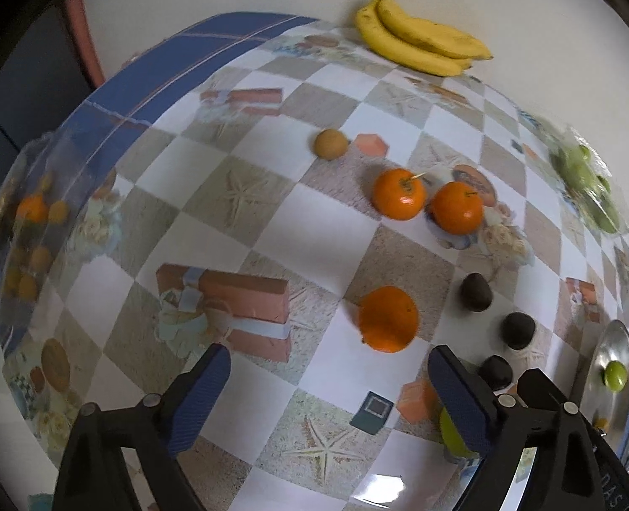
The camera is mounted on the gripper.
In this image, the depth of the small tan round fruit located at column 330, row 144 is roughly 179 millimetres.
Of the point at column 538, row 196 and the point at column 298, row 331, nearest the camera position is the point at column 298, row 331.
The point at column 485, row 236 has a depth from the camera of 183 millimetres.
